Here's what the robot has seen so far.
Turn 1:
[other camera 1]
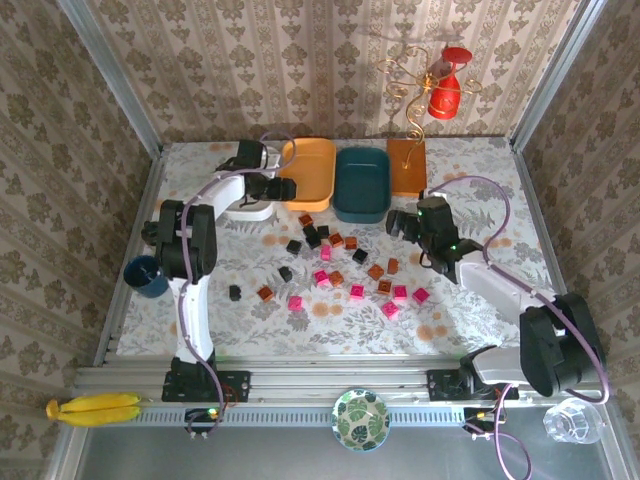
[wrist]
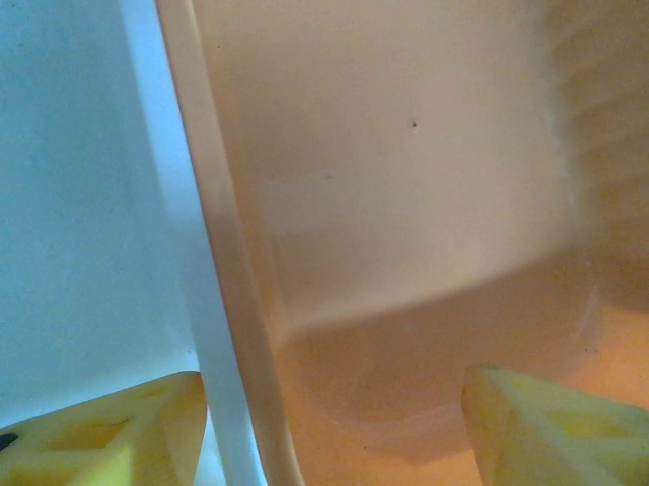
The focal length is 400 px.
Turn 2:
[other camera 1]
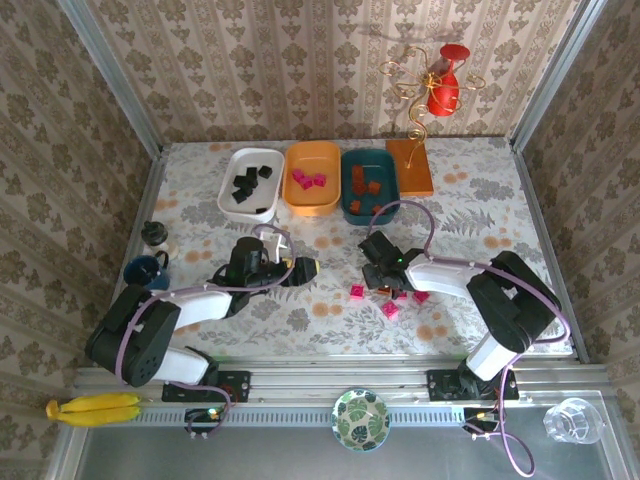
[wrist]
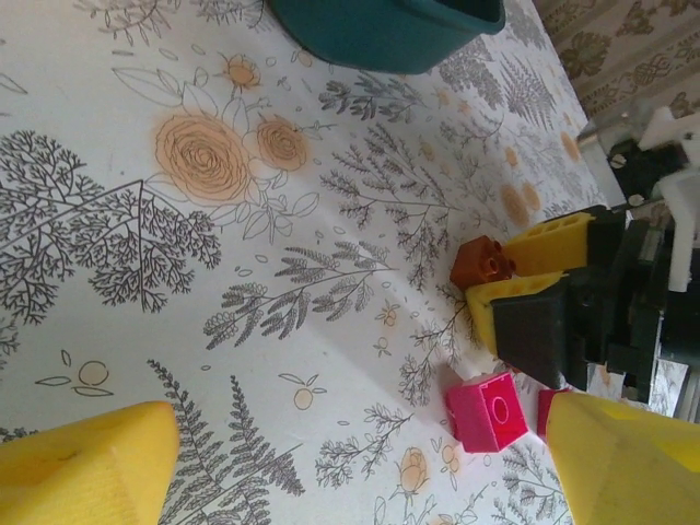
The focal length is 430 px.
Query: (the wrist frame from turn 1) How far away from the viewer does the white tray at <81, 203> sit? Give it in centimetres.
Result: 11.2
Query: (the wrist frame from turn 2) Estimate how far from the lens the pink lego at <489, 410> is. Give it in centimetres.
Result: 20.5
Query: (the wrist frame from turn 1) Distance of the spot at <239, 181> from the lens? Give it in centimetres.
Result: 12.2
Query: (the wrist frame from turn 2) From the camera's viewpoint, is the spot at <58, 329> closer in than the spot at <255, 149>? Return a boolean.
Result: true
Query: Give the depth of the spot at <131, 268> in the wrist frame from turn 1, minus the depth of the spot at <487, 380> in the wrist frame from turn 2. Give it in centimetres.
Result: -9.5
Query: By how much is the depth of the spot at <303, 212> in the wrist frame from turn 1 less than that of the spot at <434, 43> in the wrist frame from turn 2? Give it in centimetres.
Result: 11.9
